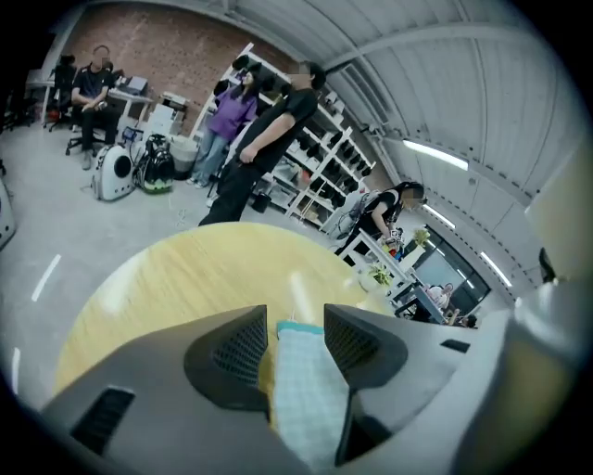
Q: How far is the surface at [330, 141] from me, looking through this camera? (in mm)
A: 2058mm.
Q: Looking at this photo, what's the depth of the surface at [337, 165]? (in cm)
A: 232.8cm.
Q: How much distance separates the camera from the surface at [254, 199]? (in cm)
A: 226.4cm.
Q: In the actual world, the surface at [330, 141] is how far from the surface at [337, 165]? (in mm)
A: 449mm.
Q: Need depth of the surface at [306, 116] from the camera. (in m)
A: 0.706m.
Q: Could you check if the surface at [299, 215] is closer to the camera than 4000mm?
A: Yes.
